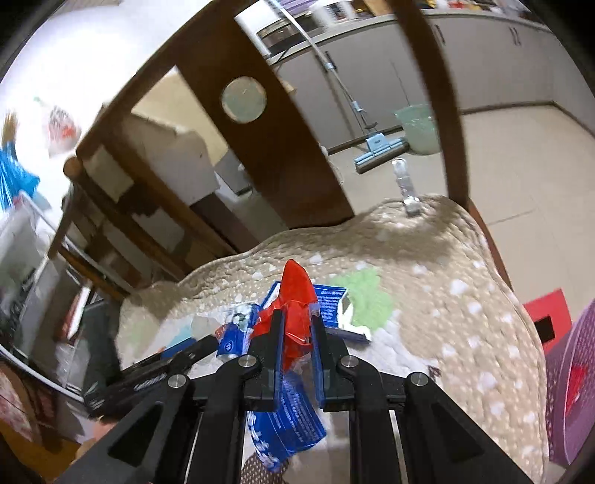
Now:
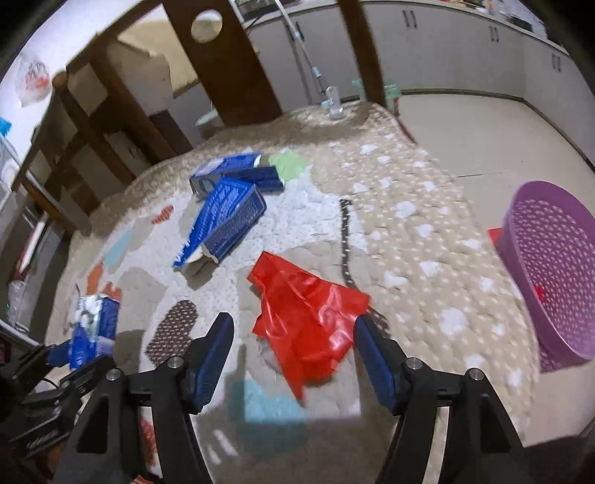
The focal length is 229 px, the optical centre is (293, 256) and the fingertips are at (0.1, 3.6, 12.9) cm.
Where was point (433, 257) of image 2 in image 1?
[495, 434]
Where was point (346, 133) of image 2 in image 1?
[432, 253]
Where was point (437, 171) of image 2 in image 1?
[523, 330]
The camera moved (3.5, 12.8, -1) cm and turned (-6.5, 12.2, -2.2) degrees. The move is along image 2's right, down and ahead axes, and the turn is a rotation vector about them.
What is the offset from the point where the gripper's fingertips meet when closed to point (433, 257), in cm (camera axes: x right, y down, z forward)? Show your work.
In image 1: (495, 434)
Lens distortion: too large to triangulate
Depth ≈ 13.0 cm
Right of the camera ≈ 9.2 cm
Down from the camera ≈ 0.0 cm
Offset = (right, down, depth) - fingertips = (9.2, 0.0, 13.0) - (0.1, 3.6, 12.9) = (9.1, -3.6, 0.1) cm
Is that point where the fingertips would close? no
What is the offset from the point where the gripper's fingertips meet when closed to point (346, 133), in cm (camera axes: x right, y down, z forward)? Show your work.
In image 1: (432, 253)
Lens distortion: too large to triangulate
Depth ≈ 25.4 cm
Right of the camera ≈ 6.8 cm
Down from the camera ≈ -15.6 cm
Offset = (right, down, depth) - fingertips = (6.8, -15.6, 25.4) - (0.1, 3.6, 12.9) = (6.7, -19.2, 12.5) cm
Is that point where the fingertips would close? no
